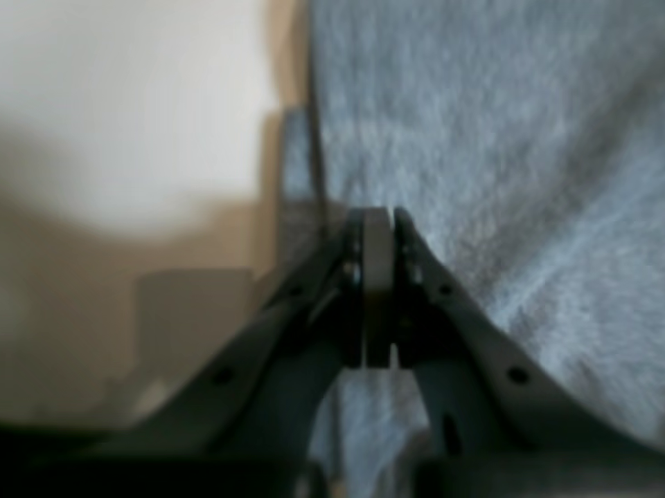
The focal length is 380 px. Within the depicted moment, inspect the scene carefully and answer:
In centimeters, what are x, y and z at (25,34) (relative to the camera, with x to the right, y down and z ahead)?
(-11.4, -8.0, 15.3)

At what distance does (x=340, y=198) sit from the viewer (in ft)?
0.462

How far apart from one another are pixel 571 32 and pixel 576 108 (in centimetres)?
2.7

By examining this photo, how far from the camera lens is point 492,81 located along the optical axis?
13.4cm

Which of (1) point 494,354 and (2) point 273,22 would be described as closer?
(1) point 494,354

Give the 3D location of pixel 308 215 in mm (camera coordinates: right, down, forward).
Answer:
(-9, -13, 145)

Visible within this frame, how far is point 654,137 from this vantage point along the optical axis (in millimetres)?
132

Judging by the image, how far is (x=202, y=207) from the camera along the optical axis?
0.151 meters

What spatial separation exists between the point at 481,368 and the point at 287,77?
121 mm

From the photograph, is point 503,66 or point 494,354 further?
point 503,66

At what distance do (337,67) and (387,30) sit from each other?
0.074 feet

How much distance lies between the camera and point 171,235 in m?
0.155

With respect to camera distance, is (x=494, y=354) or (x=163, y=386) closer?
(x=494, y=354)

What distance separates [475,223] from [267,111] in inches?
3.52

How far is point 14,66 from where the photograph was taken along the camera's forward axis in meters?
0.155

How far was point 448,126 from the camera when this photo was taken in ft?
0.454

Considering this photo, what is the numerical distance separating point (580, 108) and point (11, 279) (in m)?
0.235

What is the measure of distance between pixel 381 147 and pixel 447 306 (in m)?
0.079

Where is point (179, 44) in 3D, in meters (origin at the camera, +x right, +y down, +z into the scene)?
(-0.055, -0.075, 0.145)

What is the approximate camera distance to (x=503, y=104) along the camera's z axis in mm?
135

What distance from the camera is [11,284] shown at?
16.5 cm
